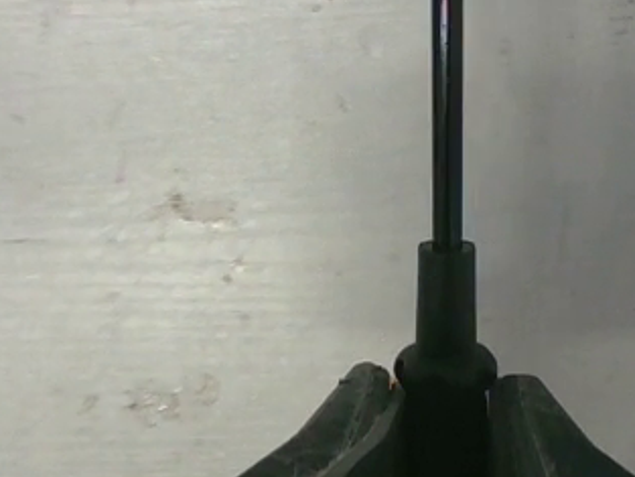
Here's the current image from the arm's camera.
Query: Estimate the distance between the camera and point <623, 260>. In inches, please. Round it.
Result: About 7 inches.
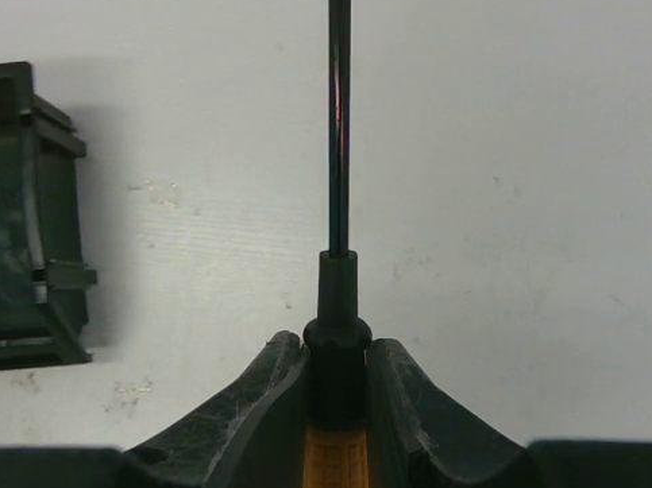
Query: Estimate the distance between the camera and point <523, 264>. In inches, please. Round it.
Result: About 16 inches.
